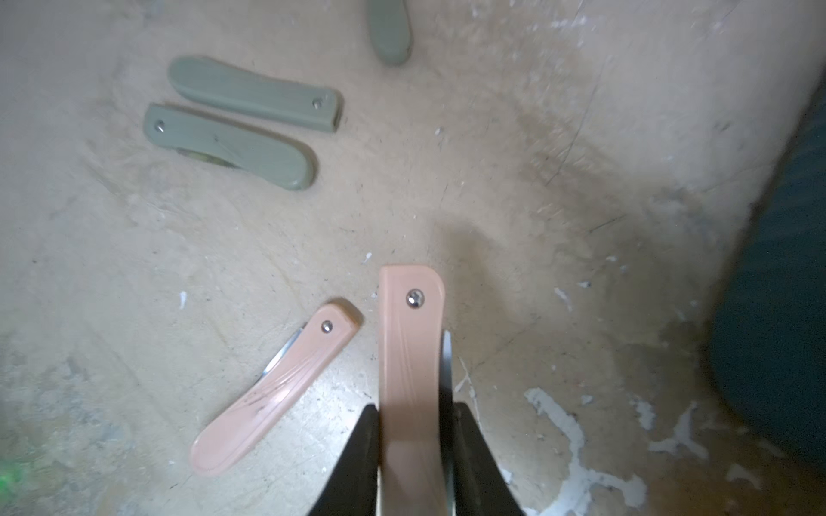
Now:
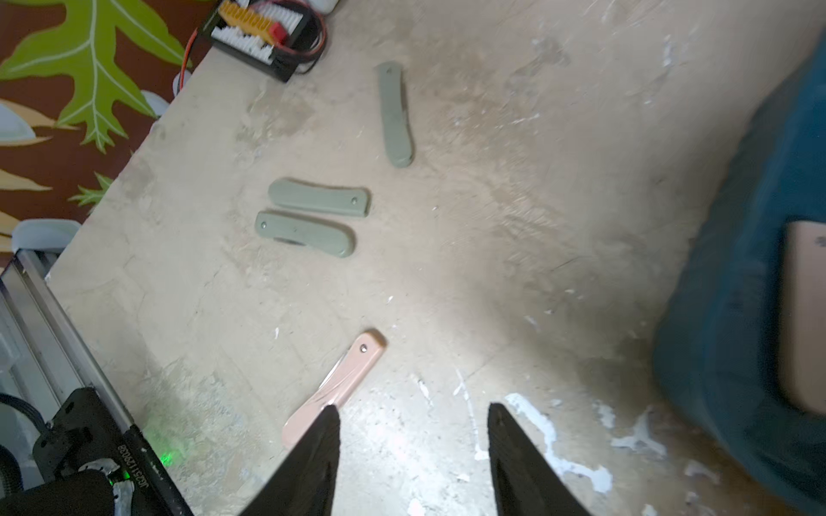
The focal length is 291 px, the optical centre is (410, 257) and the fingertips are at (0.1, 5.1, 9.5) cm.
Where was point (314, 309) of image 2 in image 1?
[246, 266]
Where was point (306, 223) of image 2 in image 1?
[235, 131]
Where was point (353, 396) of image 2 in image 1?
[307, 394]
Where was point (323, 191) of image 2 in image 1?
[266, 83]
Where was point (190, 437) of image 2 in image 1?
[24, 462]
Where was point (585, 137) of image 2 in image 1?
[642, 59]
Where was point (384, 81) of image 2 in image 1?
out of view
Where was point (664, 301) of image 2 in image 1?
[718, 277]
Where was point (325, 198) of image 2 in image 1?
[269, 94]
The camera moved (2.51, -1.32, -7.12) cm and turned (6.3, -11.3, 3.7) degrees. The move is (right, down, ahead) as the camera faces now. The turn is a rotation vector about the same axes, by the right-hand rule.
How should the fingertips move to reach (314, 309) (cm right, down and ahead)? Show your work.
Same point in image 1: (246, 266)
Lens distortion: small
Corrected for the turn = (246, 266) rotated by (-6.3, 11.3, -3.7) degrees = (315, 304)
Shift in y = 304 - 309 = -5 px, too small to triangulate
Depth ~ 24.4 cm
Right of the camera ~ -8.1 cm
Down from the camera ~ 4.1 cm
Offset = (right, down, depth) - fingertips = (-8.1, 4.1, 24.4) - (0.1, 5.1, 9.5) = (-8.2, -1.0, 14.9) cm
Between the fingers? no
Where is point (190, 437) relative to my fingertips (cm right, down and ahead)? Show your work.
Same point in image 1: (24, 462)
Lens distortion: small
Corrected for the turn = (24, 462) rotated by (-6.3, 11.3, -3.7) degrees = (141, 485)
Shift in x = 141 - 190 = -49 px
Pixels from centre = 141 - 410 = -269 px
Depth = (focal length * move right - pixels from centre * move ahead) / shift = (291 * 2.51 - (-269) * (-7.12)) / (-49) = (730.41 - 1915.28) / (-49) = -1184.87 / (-49) = 24.2 cm
Right of the camera ~ -18.3 cm
Down from the camera ~ 14.0 cm
Offset = (right, down, depth) - fingertips = (-18.3, 14.0, 24.2) - (0.1, 5.1, 9.5) = (-18.4, 8.9, 14.7) cm
Between the fingers? no
